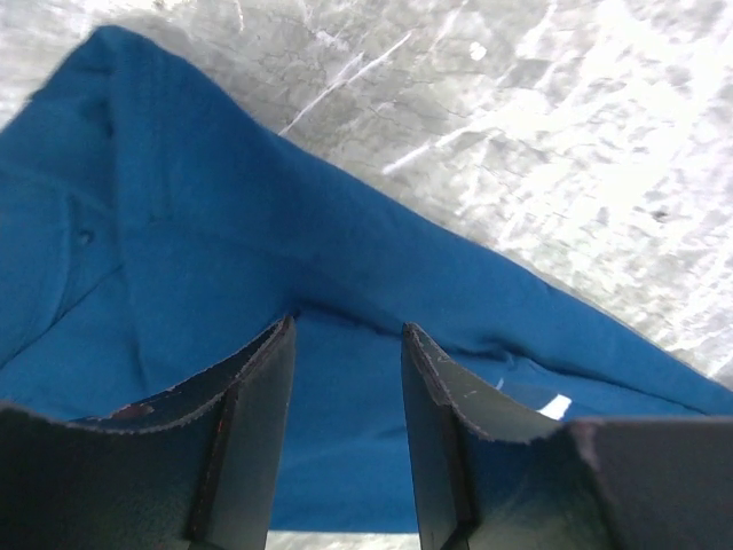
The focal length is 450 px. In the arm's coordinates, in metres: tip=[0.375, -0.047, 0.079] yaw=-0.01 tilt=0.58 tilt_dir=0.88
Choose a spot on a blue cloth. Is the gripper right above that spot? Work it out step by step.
Blue cloth: pixel (166, 226)
Where the gripper would land: (305, 268)
Gap right in the image ≈ -0.052 m
Gap up in the image ≈ 0.024 m
Image right, in the arm's axes = (cos(yaw), sin(yaw)) = (cos(-0.01), sin(-0.01)) = (1.000, -0.010)
Image up, in the arm's axes = (-sin(yaw), cos(yaw)) = (0.010, 1.000)
Move = gap right × image right + gap up × image up = -0.052 × (1.000, -0.010) + 0.024 × (0.010, 1.000) = (-0.052, 0.025) m
Goal = tip + move = (0.375, -0.047) + (-0.052, 0.025) = (0.323, -0.022) m
Distance to move = √((-0.052)² + 0.025²) = 0.058 m
Lined up (within 0.02 m)? 0.058 ≥ 0.02, so no
